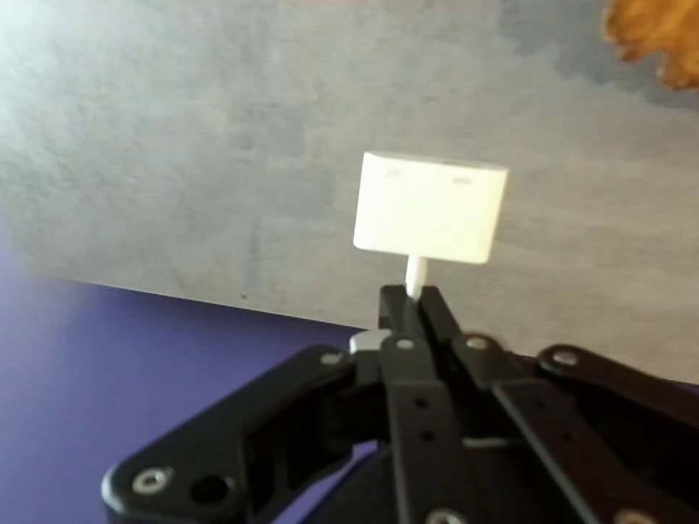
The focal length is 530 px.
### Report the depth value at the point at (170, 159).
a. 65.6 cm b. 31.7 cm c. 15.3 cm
b

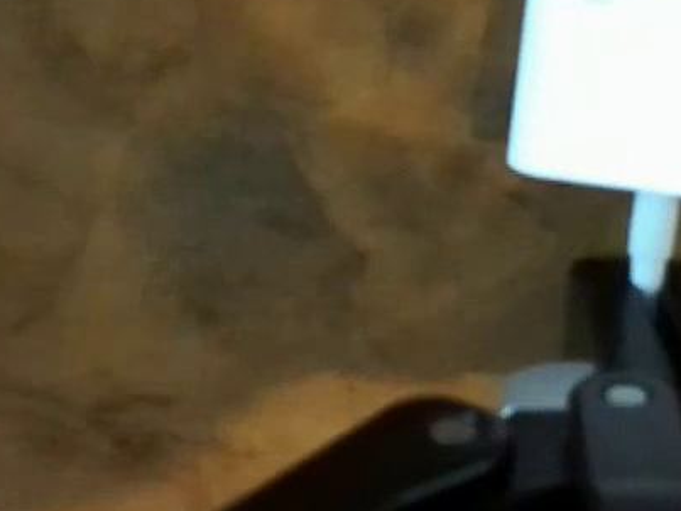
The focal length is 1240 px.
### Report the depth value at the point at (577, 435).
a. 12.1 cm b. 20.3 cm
a

